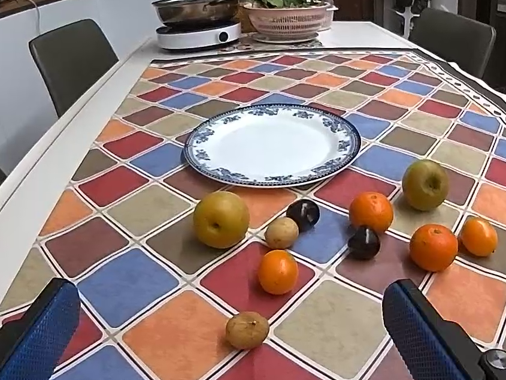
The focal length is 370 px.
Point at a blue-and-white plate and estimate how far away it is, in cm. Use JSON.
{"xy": [253, 144], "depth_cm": 47.0}
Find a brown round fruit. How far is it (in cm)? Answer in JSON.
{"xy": [247, 328], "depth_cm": 22.1}
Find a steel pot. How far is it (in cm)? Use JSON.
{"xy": [210, 6], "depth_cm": 90.3}
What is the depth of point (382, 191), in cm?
36.6
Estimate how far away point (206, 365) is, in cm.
22.2
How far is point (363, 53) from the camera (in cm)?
86.4
